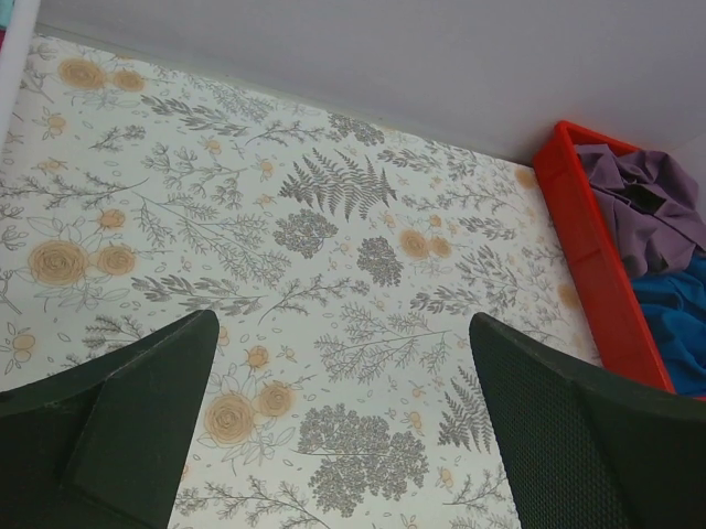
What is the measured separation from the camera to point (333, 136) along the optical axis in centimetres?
53.4

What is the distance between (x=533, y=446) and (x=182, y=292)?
32.6 centimetres

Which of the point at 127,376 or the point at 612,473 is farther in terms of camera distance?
the point at 127,376

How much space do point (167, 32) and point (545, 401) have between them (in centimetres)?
52.4

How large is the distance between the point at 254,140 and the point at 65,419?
0.440m

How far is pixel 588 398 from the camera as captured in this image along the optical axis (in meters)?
0.077

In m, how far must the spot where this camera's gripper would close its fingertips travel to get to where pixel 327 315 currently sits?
0.275

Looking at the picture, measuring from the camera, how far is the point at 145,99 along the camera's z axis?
0.434 metres

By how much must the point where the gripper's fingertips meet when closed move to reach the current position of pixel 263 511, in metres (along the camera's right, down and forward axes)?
(-0.060, 0.167, 0.176)

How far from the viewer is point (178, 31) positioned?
46.4 cm

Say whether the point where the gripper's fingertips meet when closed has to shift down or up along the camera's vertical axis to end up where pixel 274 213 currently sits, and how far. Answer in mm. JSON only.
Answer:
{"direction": "up", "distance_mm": 75}

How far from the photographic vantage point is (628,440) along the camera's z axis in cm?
6.5

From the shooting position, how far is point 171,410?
0.366ft

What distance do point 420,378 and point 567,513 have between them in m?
0.365

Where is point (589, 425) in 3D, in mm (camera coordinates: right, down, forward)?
(43, 28, 76)

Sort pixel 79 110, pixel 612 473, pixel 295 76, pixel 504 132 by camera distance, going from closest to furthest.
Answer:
pixel 612 473 → pixel 79 110 → pixel 295 76 → pixel 504 132

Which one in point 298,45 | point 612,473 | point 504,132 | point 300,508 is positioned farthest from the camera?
point 504,132

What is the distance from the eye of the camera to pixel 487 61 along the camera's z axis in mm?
546

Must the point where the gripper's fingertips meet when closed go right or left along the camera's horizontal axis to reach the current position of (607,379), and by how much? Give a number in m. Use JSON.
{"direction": "right", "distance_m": 0.055}

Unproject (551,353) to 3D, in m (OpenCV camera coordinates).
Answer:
(0.050, 0.020, 0.103)

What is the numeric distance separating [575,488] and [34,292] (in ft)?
1.197

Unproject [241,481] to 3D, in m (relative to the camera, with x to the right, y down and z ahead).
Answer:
(-0.079, 0.162, 0.328)

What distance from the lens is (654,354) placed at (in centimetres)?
51.1

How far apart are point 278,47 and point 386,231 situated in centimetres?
24.7

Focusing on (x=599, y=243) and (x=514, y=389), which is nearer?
(x=514, y=389)

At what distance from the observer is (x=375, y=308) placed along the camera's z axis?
0.453 metres

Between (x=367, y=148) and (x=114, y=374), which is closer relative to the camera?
(x=114, y=374)
